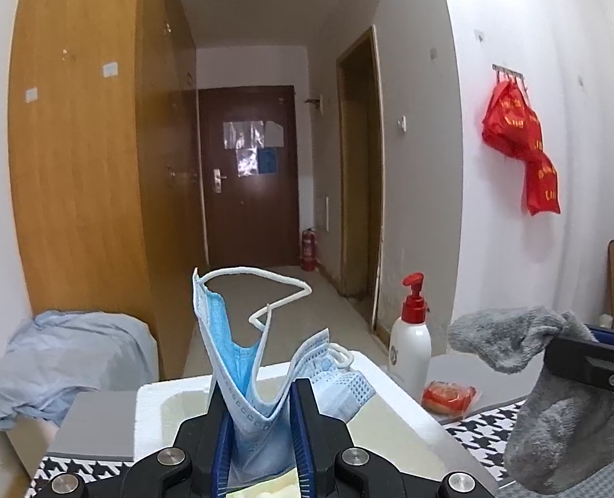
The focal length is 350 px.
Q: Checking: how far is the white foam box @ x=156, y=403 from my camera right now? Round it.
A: 0.2 meters
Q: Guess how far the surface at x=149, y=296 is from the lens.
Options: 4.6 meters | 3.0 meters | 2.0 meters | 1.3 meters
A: 1.3 meters
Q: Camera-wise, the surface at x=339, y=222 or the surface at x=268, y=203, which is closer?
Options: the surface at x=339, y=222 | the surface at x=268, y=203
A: the surface at x=339, y=222
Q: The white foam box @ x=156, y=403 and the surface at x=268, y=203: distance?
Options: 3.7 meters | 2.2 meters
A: 3.7 meters
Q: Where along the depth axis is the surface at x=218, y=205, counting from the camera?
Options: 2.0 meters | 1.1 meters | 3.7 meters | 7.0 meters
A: 3.7 meters
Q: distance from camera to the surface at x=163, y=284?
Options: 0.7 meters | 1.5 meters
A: 1.5 meters
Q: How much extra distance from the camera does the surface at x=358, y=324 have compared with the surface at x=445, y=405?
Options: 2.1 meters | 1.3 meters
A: 2.1 meters
